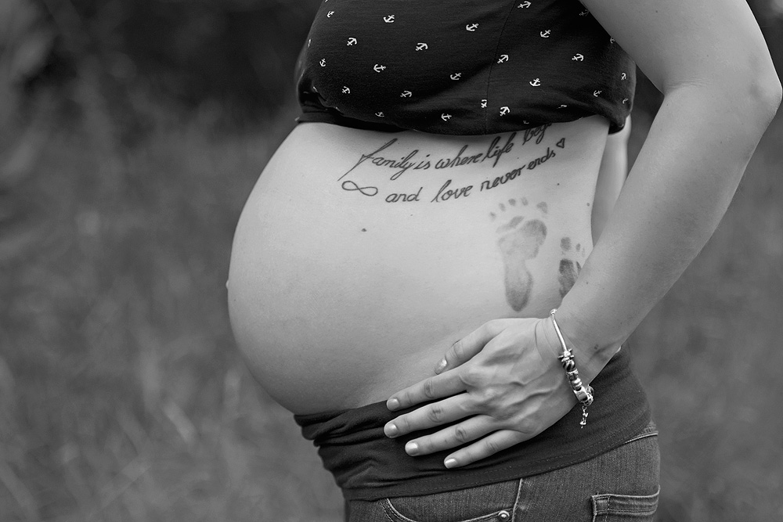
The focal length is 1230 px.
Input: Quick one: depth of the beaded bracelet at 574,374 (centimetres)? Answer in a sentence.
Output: The distance from the camera to the beaded bracelet at 574,374 is 93 centimetres.
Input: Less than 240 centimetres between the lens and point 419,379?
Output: yes
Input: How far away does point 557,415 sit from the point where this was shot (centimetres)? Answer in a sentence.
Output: The depth of point 557,415 is 95 centimetres.
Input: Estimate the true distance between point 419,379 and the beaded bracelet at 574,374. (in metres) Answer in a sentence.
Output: Measured in 3D, the distance from point 419,379 to the beaded bracelet at 574,374 is 0.13 metres.
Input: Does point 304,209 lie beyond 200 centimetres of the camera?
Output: no
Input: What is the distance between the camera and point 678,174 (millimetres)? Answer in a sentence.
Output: The distance between the lens and point 678,174 is 899 millimetres.
